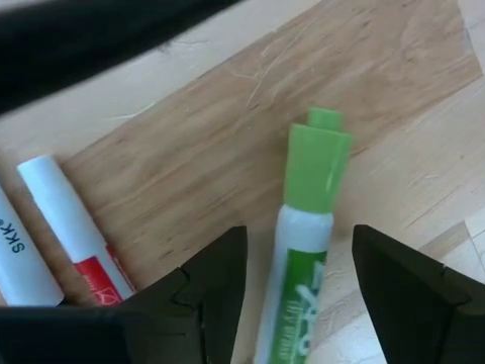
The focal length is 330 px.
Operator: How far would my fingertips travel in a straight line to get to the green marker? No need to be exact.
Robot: 0.03 m.
